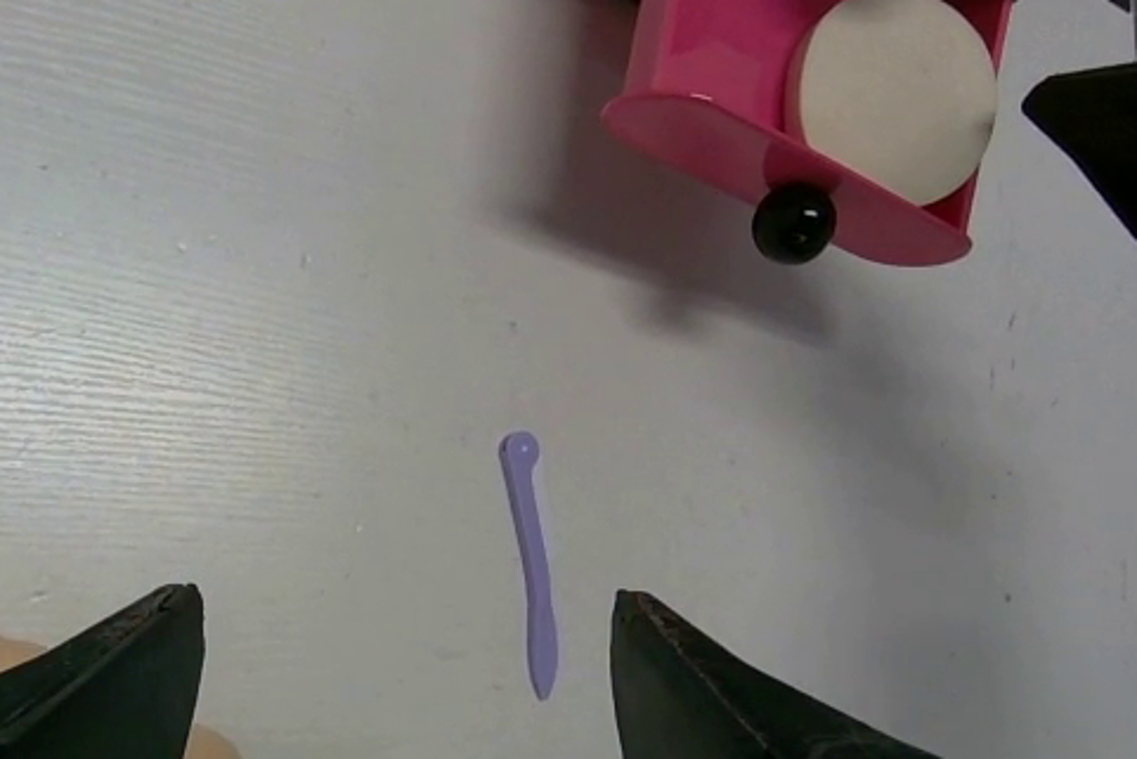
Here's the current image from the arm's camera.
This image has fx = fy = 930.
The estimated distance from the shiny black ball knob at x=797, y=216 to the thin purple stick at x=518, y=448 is 0.136 m.
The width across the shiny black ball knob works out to 0.030 m.
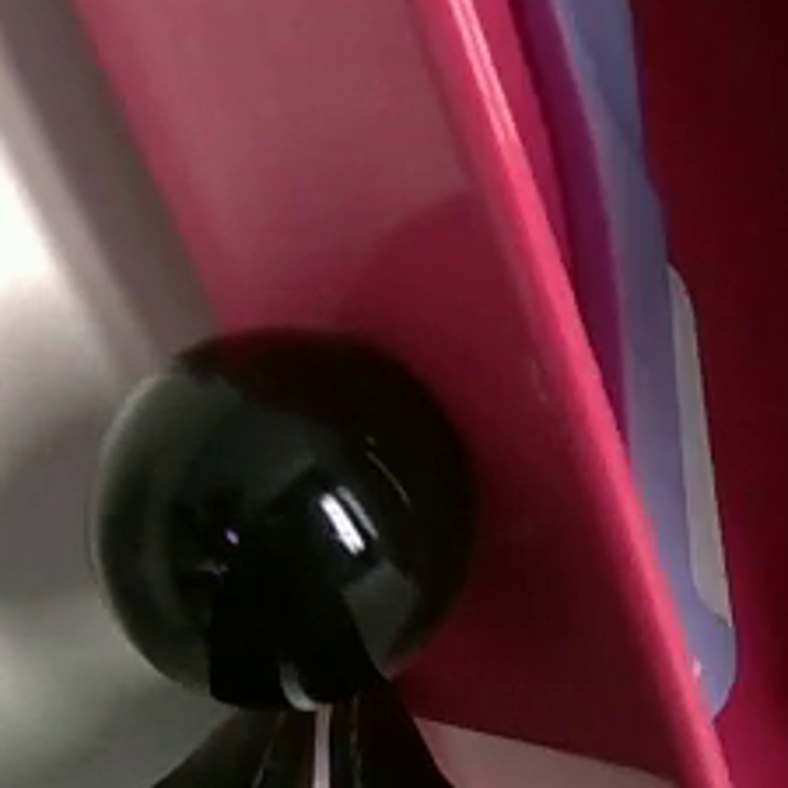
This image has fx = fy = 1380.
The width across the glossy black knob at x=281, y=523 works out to 0.028 m.
